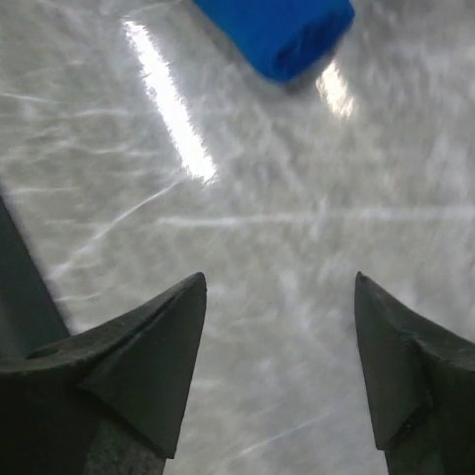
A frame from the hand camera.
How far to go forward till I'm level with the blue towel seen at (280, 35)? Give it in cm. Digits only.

13.7

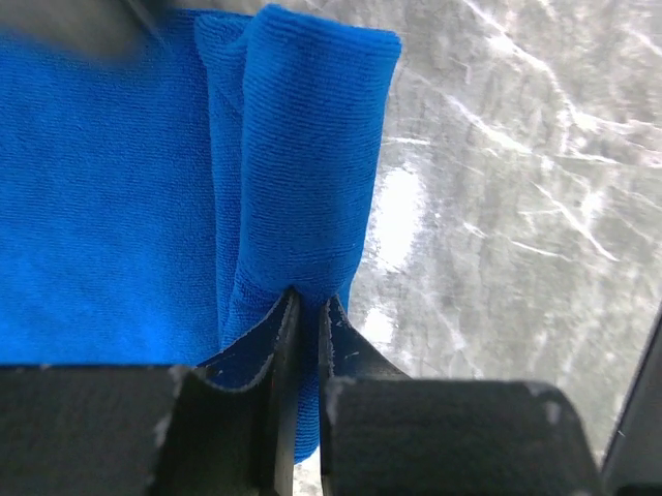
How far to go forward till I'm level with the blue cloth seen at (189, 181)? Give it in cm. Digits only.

3.1

